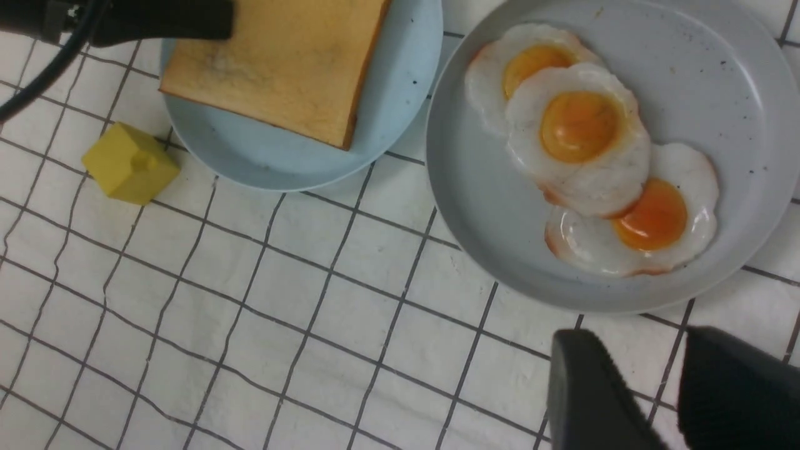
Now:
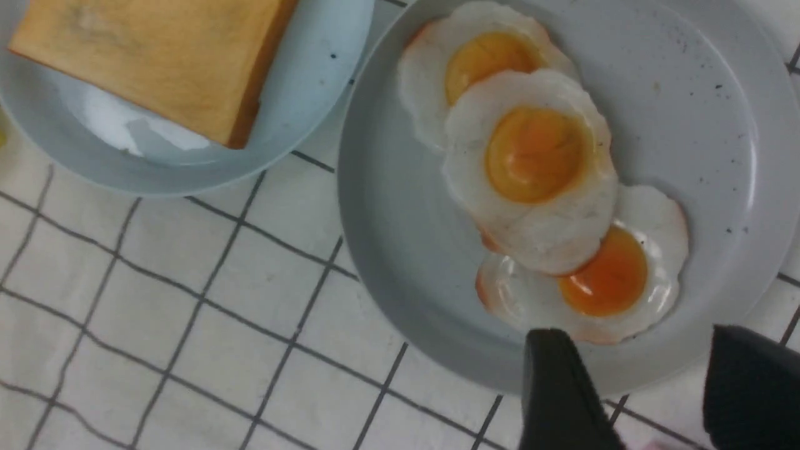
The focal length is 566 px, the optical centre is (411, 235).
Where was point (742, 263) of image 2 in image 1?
[764, 192]
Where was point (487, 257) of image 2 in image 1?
[551, 215]
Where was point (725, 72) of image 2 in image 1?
[726, 48]
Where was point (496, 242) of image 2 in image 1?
[556, 195]
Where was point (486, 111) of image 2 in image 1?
[538, 99]
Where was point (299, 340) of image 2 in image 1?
[407, 297]
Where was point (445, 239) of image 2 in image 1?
[516, 204]
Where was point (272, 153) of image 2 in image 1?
[375, 152]
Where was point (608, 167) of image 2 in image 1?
[639, 127]
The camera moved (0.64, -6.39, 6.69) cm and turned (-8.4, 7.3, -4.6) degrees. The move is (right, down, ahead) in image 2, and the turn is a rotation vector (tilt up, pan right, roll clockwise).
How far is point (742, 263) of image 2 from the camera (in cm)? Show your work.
In image 1: (764, 192)
Lens distortion: small
Without the rotation = (764, 192) rotated by (8.4, -7.3, 4.6) degrees = (681, 137)
Disparity in y = 137 - 263 = -126 px
Pixels from centre = 137 - 235 = -98 px
Depth = (focal length * move down - pixels from centre * move ahead) / disparity = (566 * (-6.39) - (-98) * 6.69) / (-126) = (-3616.74 - (-655.62)) / (-126) = -2961.12 / (-126) = 23.5 cm
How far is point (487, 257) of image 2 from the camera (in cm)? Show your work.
In image 1: (551, 215)
Lens distortion: small
Without the rotation = (551, 215) rotated by (8.4, -7.3, 4.6) degrees = (482, 141)
Disparity in y = 141 - 257 = -116 px
Pixels from centre = 141 - 235 = -94 px
Depth = (focal length * move down - pixels from centre * move ahead) / disparity = (566 * (-6.39) - (-94) * 6.69) / (-116) = (-3616.74 - (-628.86)) / (-116) = -2987.88 / (-116) = 25.8 cm
